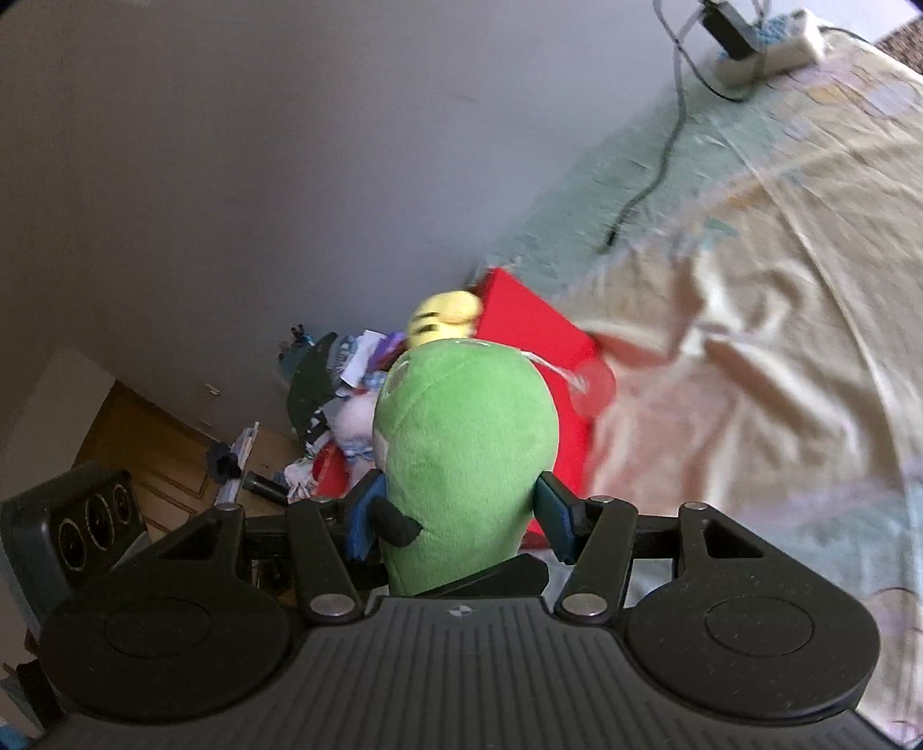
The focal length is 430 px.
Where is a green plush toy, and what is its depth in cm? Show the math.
Pixel: (466, 417)
Opposite edges: (383, 470), (555, 458)
Size in pixels = sqrt((555 - 383)^2 + (470 - 458)^2) = 172 px
True size ≈ 5.4 cm
Distance = focal length * true size / size in pixels = 430 * 5.4 / 172 = 13.5 cm
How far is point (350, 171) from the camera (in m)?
0.735
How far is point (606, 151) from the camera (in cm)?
58.3
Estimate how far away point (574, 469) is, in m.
0.316
